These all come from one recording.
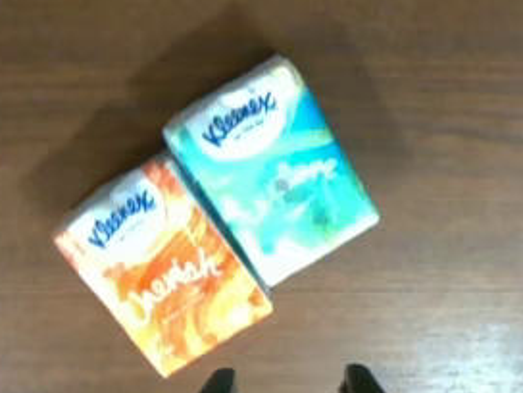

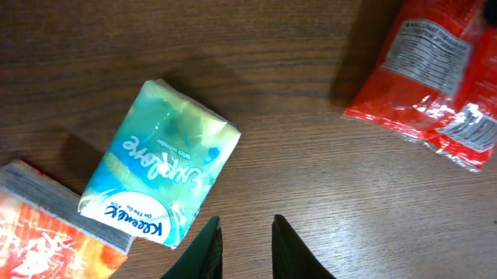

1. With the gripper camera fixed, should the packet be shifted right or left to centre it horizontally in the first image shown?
Right.
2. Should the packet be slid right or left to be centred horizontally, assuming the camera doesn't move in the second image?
Left.
